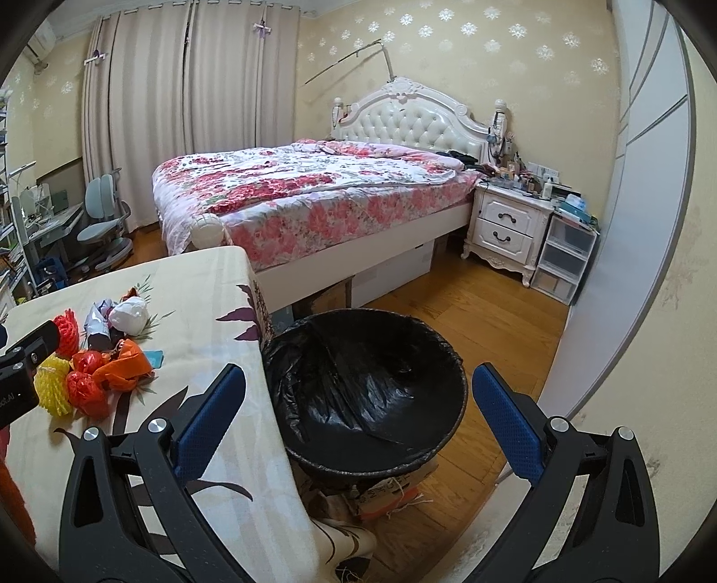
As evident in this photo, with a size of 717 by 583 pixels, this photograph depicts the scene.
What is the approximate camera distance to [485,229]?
1655mm

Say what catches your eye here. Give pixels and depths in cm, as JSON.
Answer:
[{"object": "white nightstand", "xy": [508, 229], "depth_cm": 153.9}, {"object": "black liner", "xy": [364, 390], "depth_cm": 43.0}]

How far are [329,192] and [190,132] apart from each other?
2370 millimetres

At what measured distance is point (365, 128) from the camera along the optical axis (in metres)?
2.427

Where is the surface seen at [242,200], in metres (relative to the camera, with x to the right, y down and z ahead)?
(-0.339, -0.257, 0.722)

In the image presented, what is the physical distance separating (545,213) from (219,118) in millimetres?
3061

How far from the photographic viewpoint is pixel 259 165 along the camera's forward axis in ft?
3.987

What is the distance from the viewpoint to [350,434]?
35.7cm

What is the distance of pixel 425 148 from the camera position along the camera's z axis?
6.740ft

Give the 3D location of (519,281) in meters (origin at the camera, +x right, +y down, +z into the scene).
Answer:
(1.079, -0.052, 1.653)

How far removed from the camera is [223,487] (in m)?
0.149

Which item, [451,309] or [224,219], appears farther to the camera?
[451,309]

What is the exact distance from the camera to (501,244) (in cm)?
160.9

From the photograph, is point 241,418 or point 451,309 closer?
point 241,418

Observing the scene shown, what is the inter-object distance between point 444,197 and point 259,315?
50.39 inches

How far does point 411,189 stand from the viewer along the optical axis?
1174mm

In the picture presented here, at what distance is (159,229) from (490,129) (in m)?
3.167
